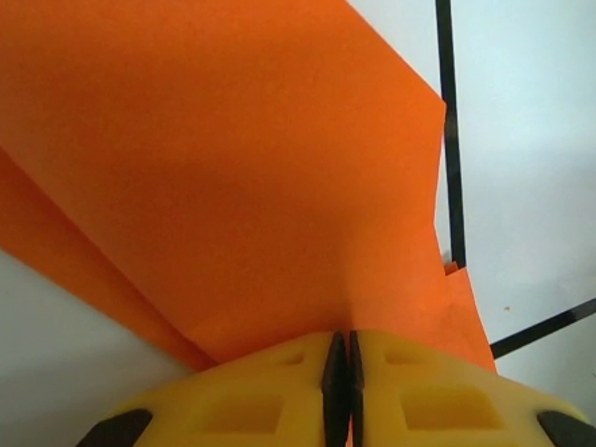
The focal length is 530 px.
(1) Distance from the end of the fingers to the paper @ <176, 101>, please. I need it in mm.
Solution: 53 millimetres.
